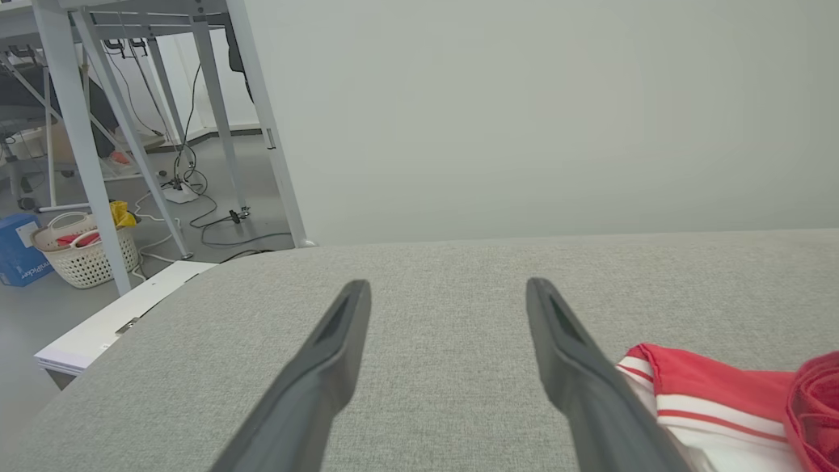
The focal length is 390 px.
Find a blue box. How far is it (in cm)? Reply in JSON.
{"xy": [17, 260], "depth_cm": 122.3}
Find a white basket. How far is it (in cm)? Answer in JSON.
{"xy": [78, 263], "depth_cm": 115.2}
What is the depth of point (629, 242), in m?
0.420
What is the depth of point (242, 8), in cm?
56.9
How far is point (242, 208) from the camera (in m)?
1.576
